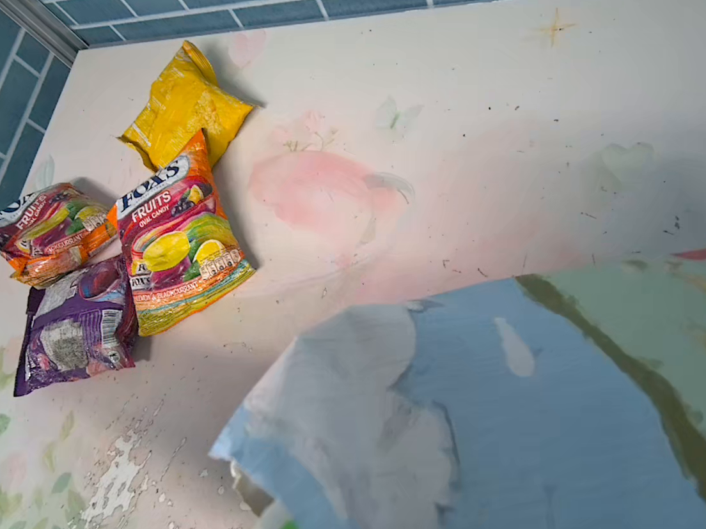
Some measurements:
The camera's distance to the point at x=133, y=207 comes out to 44 cm.
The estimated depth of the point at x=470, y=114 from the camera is 40 cm.
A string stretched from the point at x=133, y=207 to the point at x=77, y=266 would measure 11 cm.
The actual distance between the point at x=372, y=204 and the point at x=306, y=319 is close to 11 cm.
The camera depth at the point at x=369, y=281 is 37 cm.
